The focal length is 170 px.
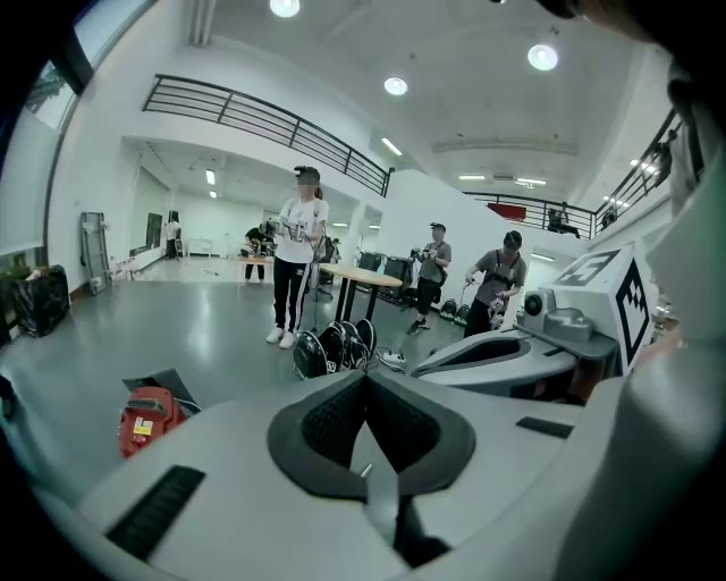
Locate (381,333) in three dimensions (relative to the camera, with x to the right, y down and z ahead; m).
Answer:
(0.248, 0.610, 2.284)

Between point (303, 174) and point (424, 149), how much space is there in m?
6.88

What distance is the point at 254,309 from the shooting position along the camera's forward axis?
2139mm

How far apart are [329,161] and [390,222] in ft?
7.42

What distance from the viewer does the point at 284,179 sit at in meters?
3.42

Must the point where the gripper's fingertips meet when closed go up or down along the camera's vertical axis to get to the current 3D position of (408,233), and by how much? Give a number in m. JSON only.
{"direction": "up", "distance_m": 1.462}

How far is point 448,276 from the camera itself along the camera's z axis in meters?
3.58

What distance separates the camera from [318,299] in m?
3.17

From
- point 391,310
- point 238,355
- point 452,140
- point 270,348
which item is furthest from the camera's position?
point 452,140

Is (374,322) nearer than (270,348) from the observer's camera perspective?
No

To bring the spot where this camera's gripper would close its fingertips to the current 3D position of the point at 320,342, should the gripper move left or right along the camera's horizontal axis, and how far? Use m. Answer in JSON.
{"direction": "left", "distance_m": 0.322}

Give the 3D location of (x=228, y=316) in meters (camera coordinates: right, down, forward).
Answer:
(-1.636, 0.337, 1.757)

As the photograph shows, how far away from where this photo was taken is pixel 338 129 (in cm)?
340.5

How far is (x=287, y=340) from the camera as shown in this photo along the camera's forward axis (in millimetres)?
1501

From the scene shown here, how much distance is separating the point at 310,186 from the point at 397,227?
3.57 m

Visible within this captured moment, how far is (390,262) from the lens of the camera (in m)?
3.96

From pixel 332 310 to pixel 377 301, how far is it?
1347mm

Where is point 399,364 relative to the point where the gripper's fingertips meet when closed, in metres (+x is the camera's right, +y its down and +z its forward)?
(0.348, 0.697, 1.470)

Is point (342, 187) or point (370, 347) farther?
point (342, 187)

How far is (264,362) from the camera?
1.22 meters

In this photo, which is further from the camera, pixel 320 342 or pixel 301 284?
pixel 301 284

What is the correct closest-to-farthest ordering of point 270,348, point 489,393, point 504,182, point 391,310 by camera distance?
point 489,393 < point 270,348 < point 391,310 < point 504,182

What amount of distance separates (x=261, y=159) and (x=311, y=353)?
141.63 inches

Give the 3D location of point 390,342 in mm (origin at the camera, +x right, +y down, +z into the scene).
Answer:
(339, 670, 2064)

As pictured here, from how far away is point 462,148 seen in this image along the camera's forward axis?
466.0cm

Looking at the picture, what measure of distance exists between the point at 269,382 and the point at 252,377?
14.1cm

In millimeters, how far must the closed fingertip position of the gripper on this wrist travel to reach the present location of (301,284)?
1418
